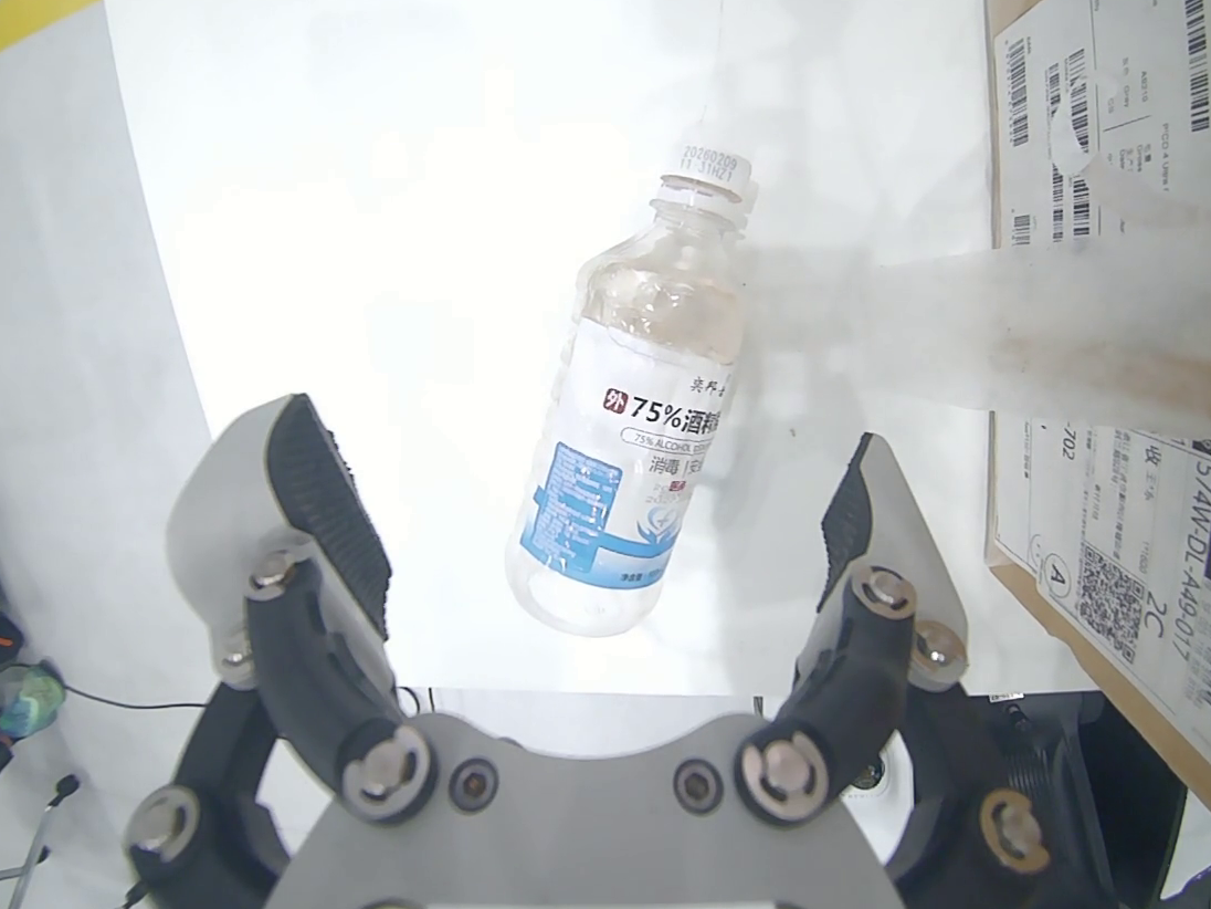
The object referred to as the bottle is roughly 0.173 m long.
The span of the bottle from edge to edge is 0.057 m.
